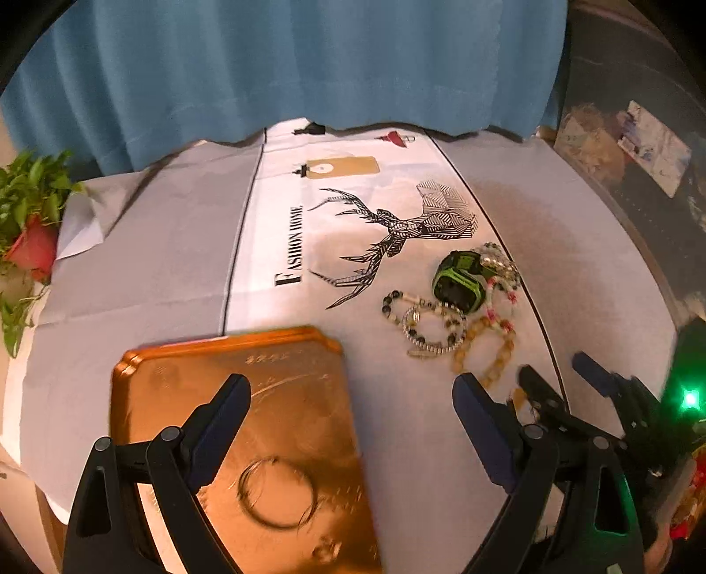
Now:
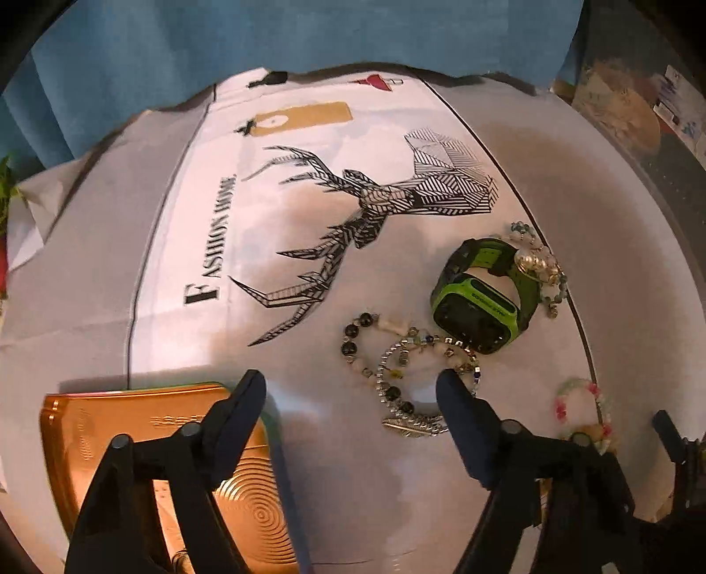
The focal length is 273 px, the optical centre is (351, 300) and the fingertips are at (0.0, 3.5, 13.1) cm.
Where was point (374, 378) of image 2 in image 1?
[401, 325]
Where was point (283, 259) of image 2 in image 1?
[343, 261]
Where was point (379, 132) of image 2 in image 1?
[399, 183]
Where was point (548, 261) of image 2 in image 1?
[504, 262]
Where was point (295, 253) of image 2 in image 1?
[351, 258]
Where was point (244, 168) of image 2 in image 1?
[307, 201]
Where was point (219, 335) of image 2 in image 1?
[303, 304]
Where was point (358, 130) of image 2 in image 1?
[385, 180]
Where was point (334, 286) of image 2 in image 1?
[376, 276]
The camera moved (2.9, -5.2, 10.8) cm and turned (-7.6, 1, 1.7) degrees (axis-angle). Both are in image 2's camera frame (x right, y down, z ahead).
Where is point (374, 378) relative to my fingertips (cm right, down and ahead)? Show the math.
Match in image 1: (401, 325)
Lens distortion: small
Without the rotation = (401, 325) rotated by (7.6, -1, -1.7) degrees = (396, 287)
Shift in y = 287 − 378 = -91 px
Pixels from centre = 287 − 300 = -13 px
Depth = (focal length × move down − pixels from centre × move ahead) ÷ shift = (273 × (-5.2) − (-13) × 10.8) ÷ (-91) = (-1419.6 − (-140.4)) ÷ (-91) = -1279.2 ÷ (-91) = 14.1 cm
Right of the camera ≈ 1.2 cm
Down from the camera ≈ 4.2 cm
Offset = (right, down, depth) − fingertips = (1.2, 4.2, 14.1) − (0.0, 3.5, 13.1) = (1.2, 0.7, 1.0) cm
Between the fingers? maybe
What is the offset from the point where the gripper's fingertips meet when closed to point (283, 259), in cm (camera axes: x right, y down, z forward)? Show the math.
Match in image 1: (343, 261)
Lens distortion: small
Without the rotation = (343, 261) rotated by (7.6, -1, -1.7) degrees = (336, 223)
Shift in x = 336 − 283 = 53 px
Pixels from centre = 336 − 351 = -15 px
Depth = (focal length × move right − pixels from centre × move ahead) ÷ shift = (273 × 2.9 − (-15) × 10.8) ÷ 53 = (791.7 − (-162)) ÷ 53 = 953.7 ÷ 53 = 18.0 cm
Right of the camera = (x − centre x) × depth ÷ focal length = (283 − 351) × 18.0 ÷ 273 = -4.5 cm
Down from the camera = (y − centre y) × depth ÷ focal length = (259 − 300) × 18.0 ÷ 273 = -2.7 cm
Offset = (right, down, depth) − fingertips = (-4.5, -2.7, 18.0) − (0.0, 3.5, 13.1) = (-4.5, -6.2, 4.9) cm
Between the fingers? no
